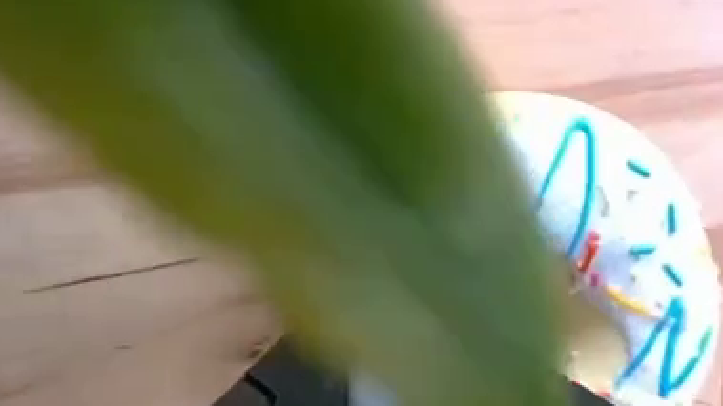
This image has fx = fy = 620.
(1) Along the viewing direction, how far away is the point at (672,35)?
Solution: Maybe 5.7in.
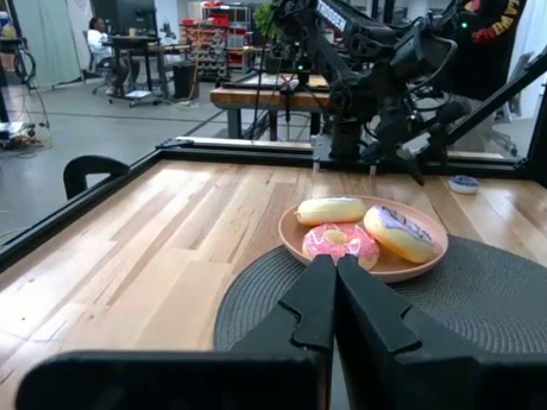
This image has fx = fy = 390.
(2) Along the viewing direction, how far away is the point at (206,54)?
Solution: Maybe 175.9in.
